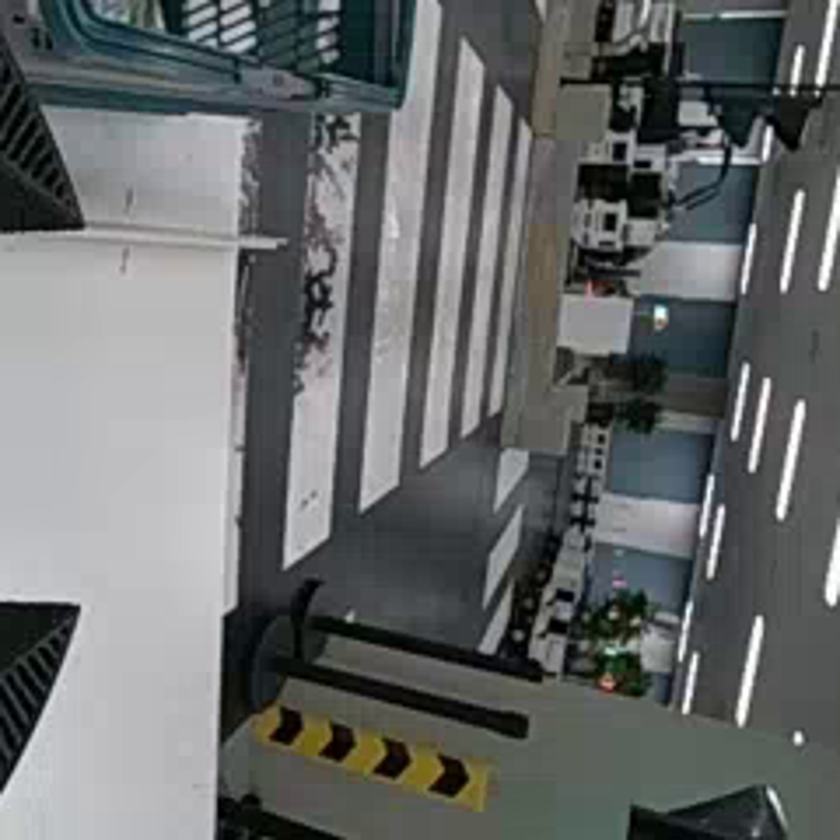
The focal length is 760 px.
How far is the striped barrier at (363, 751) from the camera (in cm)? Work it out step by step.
Actual size ≈ 79.3 cm
Edges: (256, 718), (486, 790)
Size in the image = sqrt((486 - 256)^2 + (790 - 718)^2) = 241 px
Depth = focal length * actual size / size in the image = 760 * 79.3 / 241 = 250.1 cm
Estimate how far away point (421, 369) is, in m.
3.950
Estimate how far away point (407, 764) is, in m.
2.412
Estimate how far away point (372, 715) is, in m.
2.689
